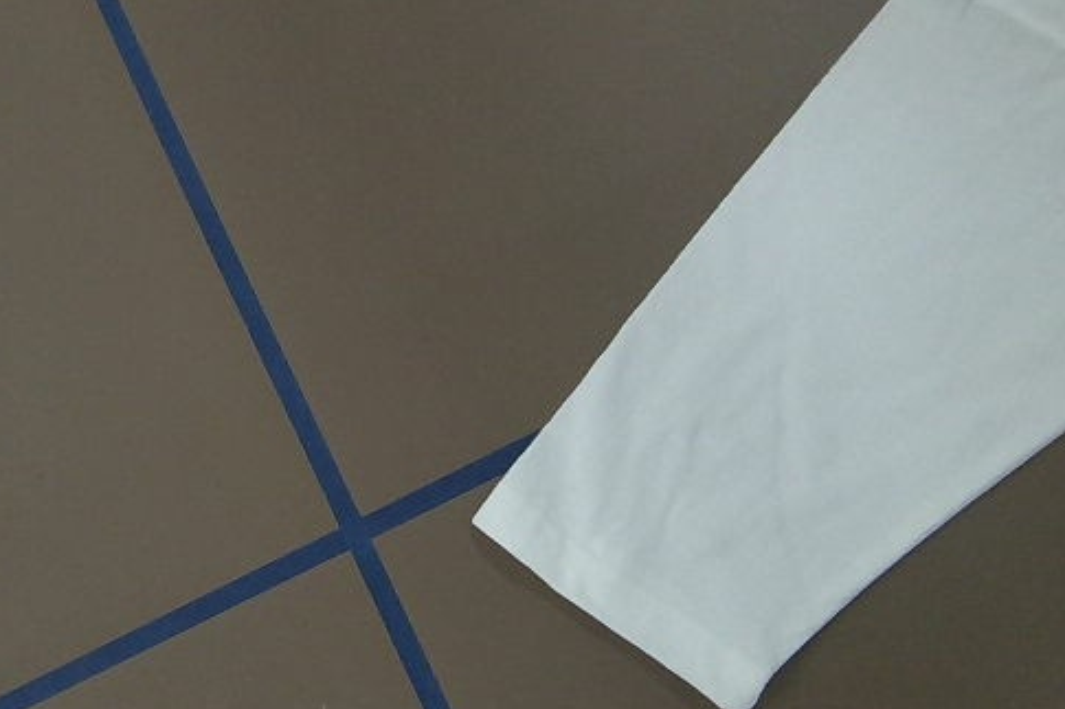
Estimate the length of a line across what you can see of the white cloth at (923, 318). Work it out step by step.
Actual span ≈ 15.6 cm
Edge pixels: (748, 174), (1060, 431)
Apparent span = √((1060 - 748)² + (431 - 174)²) = 404 px
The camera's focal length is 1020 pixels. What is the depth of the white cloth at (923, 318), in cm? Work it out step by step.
Distance = focal length · actual span / apparent span = 1020 · 15.6 / 404 = 39.4 cm
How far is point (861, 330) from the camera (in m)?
0.407
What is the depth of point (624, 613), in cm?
40.4
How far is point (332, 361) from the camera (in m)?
0.437
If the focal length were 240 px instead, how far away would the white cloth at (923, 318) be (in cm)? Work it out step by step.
Distance = focal length · actual span / apparent span = 240 · 15.6 / 404 = 9.3 cm
